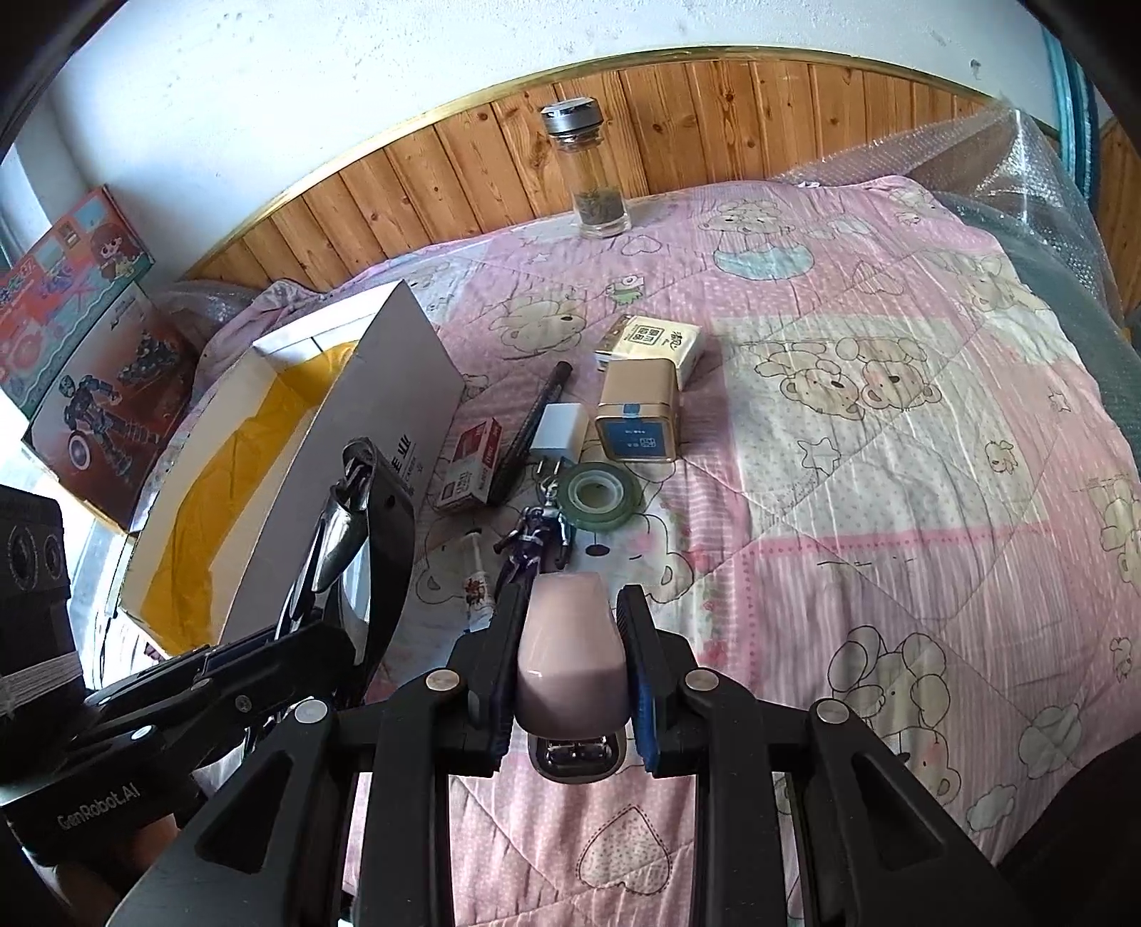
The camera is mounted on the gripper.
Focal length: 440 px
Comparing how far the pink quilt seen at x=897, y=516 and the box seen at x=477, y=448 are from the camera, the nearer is the pink quilt.
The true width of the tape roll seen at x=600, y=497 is 52 mm.
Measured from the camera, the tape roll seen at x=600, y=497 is 276 mm away.
